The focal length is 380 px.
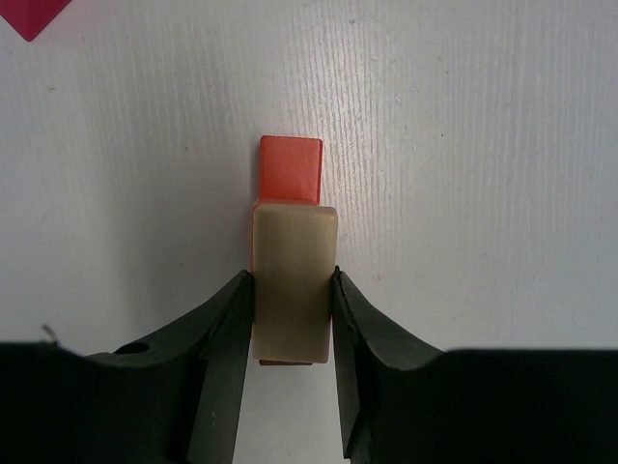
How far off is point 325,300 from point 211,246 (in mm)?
101

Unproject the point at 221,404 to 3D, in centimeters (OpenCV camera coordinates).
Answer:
(-2.2, 4.1, 9.2)

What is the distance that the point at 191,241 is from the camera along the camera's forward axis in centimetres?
21.5

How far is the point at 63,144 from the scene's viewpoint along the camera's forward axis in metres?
0.198

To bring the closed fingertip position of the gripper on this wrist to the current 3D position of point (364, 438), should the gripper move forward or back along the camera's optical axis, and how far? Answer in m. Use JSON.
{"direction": "back", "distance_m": 0.077}

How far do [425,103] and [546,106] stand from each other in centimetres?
7.3

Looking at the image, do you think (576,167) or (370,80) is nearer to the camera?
(370,80)

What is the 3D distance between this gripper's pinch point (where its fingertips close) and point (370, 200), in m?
0.090

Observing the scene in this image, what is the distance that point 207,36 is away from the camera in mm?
193

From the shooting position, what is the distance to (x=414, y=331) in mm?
240

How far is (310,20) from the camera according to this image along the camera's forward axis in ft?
0.644

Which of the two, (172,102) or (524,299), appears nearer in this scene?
(172,102)

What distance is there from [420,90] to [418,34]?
0.029 m

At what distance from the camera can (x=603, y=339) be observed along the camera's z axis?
0.255 metres

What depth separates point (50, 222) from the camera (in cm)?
20.6

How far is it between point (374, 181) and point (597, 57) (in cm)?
14.5

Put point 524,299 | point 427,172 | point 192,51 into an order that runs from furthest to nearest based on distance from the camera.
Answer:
1. point 524,299
2. point 427,172
3. point 192,51

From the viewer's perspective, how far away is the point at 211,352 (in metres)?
0.083

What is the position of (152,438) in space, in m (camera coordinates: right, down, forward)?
(-0.025, 0.032, 0.059)

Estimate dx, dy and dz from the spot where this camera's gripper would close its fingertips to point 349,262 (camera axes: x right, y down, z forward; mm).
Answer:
(30, -2, 77)

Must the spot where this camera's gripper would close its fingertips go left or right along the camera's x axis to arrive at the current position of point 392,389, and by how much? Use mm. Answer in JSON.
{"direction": "right", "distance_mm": 17}

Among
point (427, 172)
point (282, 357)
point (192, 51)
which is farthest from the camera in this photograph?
point (427, 172)

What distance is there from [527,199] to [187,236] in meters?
0.203

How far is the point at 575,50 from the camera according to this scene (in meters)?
0.211

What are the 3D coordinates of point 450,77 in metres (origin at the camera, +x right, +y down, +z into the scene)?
(0.078, -0.089, 0.209)

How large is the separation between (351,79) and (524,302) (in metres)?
0.177

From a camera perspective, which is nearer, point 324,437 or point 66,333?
point 66,333
